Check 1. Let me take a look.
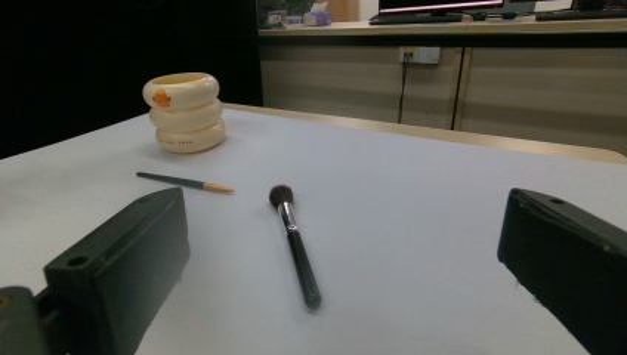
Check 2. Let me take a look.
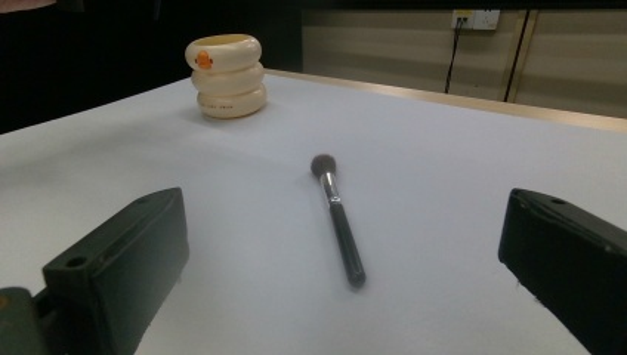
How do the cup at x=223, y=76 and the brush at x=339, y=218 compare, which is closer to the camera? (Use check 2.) brush
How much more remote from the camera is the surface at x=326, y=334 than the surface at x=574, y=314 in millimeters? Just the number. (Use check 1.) 131
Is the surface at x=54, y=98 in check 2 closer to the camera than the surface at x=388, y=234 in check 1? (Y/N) N.
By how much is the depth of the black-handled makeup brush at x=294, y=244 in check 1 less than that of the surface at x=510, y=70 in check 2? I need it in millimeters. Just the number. 1057
